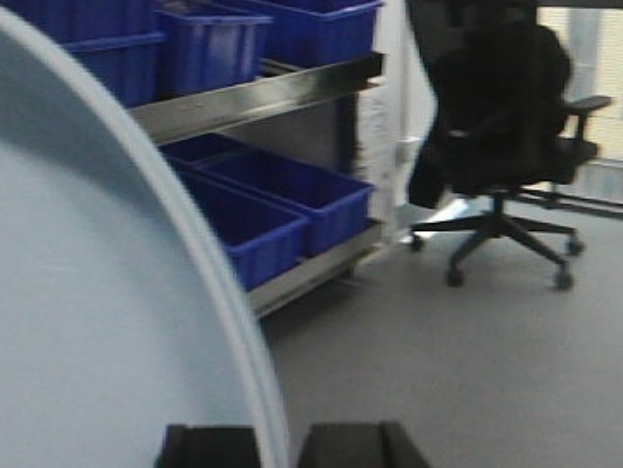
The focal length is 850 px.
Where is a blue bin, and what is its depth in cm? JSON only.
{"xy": [332, 199], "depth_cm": 266.5}
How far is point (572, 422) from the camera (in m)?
2.059
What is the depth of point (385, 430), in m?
0.123
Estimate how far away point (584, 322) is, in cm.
257.9
